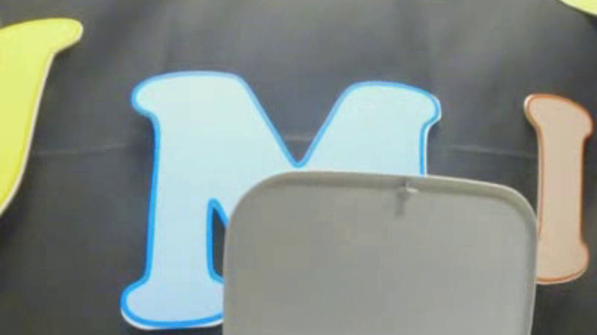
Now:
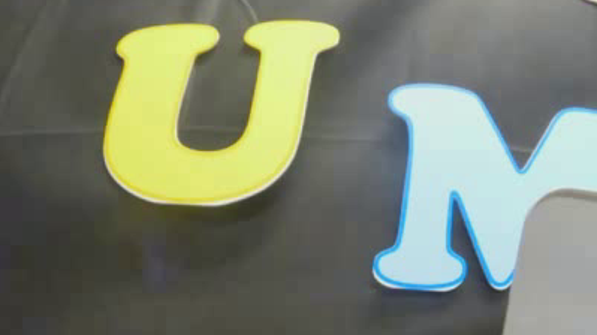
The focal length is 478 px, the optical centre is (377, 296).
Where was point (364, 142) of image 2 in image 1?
[111, 152]
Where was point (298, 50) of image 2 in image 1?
[33, 52]
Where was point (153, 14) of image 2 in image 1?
out of view
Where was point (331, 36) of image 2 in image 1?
[72, 32]
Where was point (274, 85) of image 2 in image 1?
[4, 98]
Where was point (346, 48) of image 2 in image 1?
[92, 44]
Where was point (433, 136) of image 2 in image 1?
[183, 134]
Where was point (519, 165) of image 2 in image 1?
[296, 156]
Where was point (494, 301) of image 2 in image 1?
hidden
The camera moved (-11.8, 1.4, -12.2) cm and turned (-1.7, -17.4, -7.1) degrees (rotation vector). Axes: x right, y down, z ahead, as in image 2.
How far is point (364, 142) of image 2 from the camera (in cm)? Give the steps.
Same point in image 1: (111, 152)
Lens distortion: too large to triangulate
Depth ≈ 65.1 cm
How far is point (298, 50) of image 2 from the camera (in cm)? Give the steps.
Same point in image 1: (33, 52)
Lens distortion: too large to triangulate
Depth ≈ 62.8 cm
